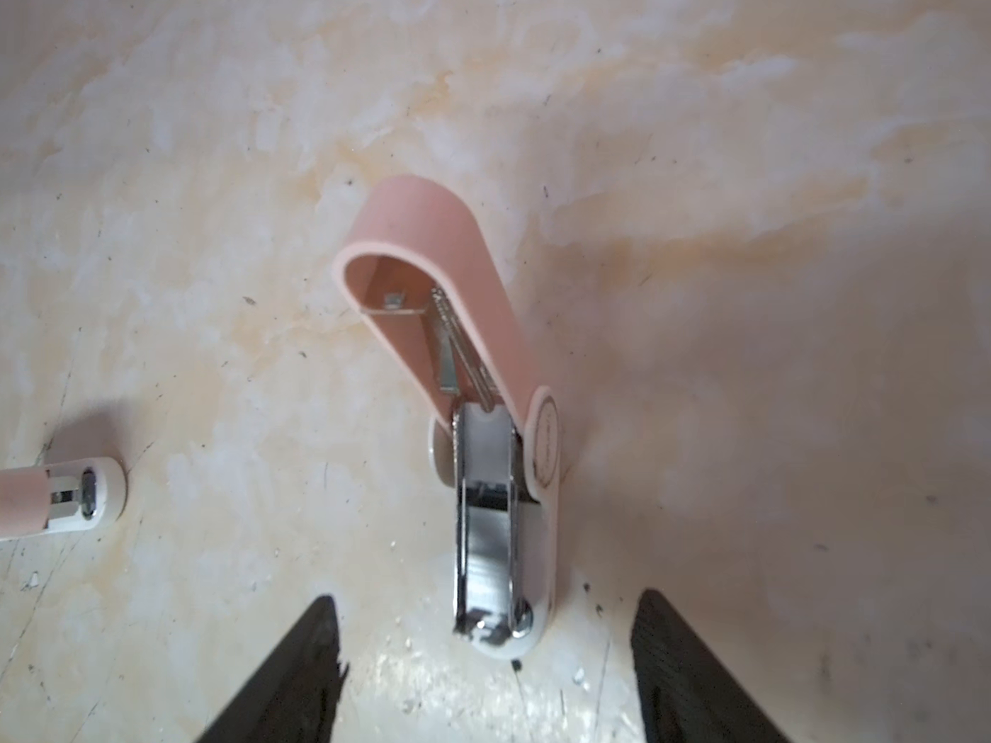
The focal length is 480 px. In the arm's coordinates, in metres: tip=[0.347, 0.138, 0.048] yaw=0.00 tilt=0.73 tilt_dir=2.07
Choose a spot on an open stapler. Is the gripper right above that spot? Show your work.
Open stapler: pixel (493, 529)
Spot straight below the gripper: (514, 593)
Gap right in the picture ~ -0.004 m
Gap up in the picture ~ 0.014 m
Picture right, in the arm's axes = (cos(yaw), sin(yaw)) = (cos(0.00), sin(0.00)) = (1.000, 0.000)
Picture up, in the arm's axes = (-sin(yaw), cos(yaw)) = (0.000, 1.000)
Move = gap right * picture right + gap up * picture up = -0.004 * (1.000, 0.000) + 0.014 * (0.000, 1.000) = (-0.004, 0.014) m
Target = tip + move = (0.347, 0.138) + (-0.004, 0.014) = (0.343, 0.152) m
Distance to move = sqrt((-0.004)**2 + 0.014**2) = 0.015 m
Lined up (within 0.02 m)? 0.015 < 0.02, so yes
